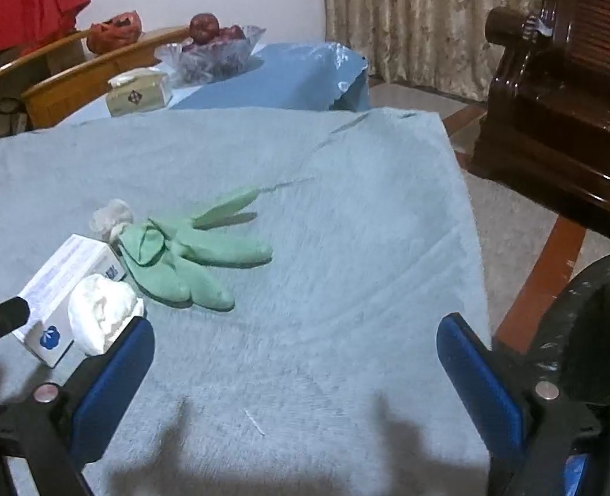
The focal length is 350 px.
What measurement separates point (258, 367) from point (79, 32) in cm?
143.3

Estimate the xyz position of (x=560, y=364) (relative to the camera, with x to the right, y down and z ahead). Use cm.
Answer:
(13.3, 6.4, 14.2)

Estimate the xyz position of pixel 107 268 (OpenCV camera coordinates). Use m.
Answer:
(-0.151, 0.019, 0.240)

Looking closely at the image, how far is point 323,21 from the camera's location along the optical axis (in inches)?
85.48

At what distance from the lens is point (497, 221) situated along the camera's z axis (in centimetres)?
100.7

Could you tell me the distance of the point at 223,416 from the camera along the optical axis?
0.575ft

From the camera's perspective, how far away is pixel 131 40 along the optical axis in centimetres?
112.8

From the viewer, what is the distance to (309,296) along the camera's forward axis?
0.23 metres

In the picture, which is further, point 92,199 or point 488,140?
point 488,140

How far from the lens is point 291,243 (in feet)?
0.90

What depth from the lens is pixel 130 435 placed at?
165 millimetres

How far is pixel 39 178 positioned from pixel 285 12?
2099 mm

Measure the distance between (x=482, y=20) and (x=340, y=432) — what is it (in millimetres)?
2097

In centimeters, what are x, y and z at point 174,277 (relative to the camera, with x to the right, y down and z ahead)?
(-9.2, 2.2, 23.8)

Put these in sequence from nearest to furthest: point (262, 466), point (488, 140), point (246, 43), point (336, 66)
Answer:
point (262, 466) → point (246, 43) → point (336, 66) → point (488, 140)

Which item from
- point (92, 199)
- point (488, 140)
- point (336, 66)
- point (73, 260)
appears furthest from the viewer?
point (488, 140)

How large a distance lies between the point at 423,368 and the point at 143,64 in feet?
4.80

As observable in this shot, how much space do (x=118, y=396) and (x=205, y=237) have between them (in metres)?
0.19

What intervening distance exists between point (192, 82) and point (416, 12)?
1.72 m

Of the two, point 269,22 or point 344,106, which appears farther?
point 269,22

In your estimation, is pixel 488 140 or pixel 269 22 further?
pixel 269 22

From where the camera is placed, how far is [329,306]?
0.23 meters

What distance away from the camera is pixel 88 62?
1.01 metres
